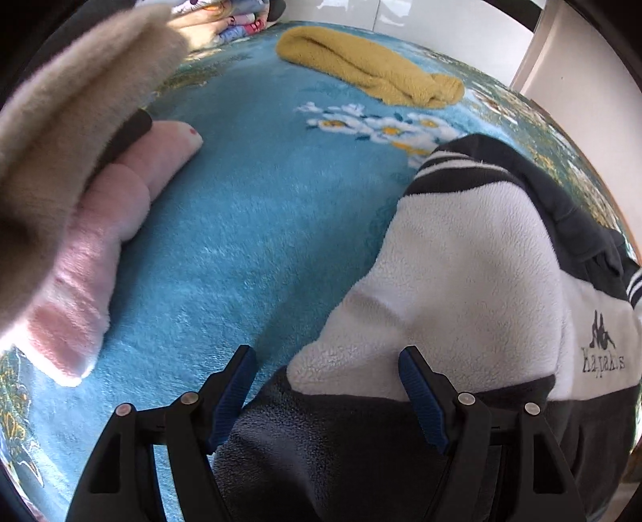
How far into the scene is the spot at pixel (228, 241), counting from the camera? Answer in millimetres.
Seen from the camera, the spot at pixel (228, 241) lies at a depth of 147 millimetres.
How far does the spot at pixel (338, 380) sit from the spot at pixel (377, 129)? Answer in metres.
In the real scene, the spot at pixel (377, 129) and the spot at pixel (338, 380) are separated by 0.247 metres, point to point.
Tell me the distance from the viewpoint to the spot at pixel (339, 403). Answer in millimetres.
Along the camera's viewing axis, the spot at pixel (339, 403) is 106 millimetres out.
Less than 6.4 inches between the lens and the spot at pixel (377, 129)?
No.
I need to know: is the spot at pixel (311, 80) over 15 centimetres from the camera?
Yes.
